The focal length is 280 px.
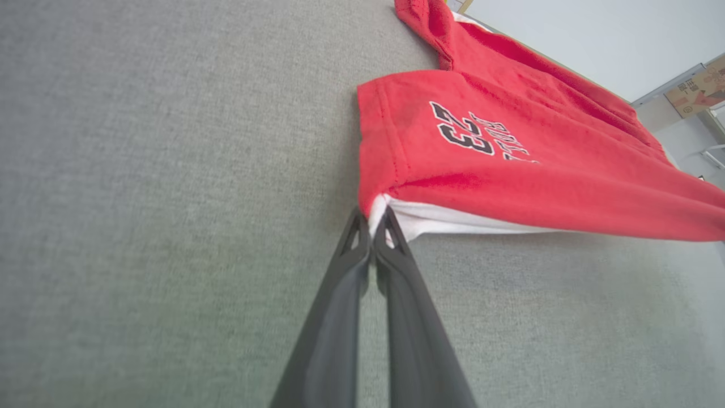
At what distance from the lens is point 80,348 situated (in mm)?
94

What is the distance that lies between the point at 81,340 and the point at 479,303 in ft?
0.617

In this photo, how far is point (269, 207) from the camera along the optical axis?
136 mm

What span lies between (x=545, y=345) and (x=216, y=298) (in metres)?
0.199

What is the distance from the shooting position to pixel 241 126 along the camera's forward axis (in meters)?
0.146

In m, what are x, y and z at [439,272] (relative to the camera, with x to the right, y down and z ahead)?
(0.045, 0.047, 0.160)

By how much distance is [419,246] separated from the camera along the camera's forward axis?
6.32 inches

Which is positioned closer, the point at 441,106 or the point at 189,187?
the point at 189,187

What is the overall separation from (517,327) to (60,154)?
0.255 meters

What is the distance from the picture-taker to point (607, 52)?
101.7 centimetres

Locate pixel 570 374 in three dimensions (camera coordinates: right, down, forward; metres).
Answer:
(0.141, 0.123, 0.178)

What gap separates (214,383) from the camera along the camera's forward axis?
0.107m

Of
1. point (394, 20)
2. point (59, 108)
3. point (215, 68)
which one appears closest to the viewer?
point (59, 108)

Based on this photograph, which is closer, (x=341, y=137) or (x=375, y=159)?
(x=375, y=159)

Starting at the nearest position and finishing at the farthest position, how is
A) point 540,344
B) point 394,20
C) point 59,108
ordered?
point 59,108, point 540,344, point 394,20

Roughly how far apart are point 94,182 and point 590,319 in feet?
1.036

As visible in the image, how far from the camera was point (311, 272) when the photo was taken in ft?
0.437

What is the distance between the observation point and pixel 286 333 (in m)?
0.121

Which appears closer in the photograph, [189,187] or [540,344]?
[189,187]

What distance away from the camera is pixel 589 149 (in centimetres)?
22.3

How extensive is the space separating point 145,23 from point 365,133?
13.7 cm

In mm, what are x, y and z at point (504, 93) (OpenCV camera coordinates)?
(117, -81, 224)

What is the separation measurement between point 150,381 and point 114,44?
6.31 inches
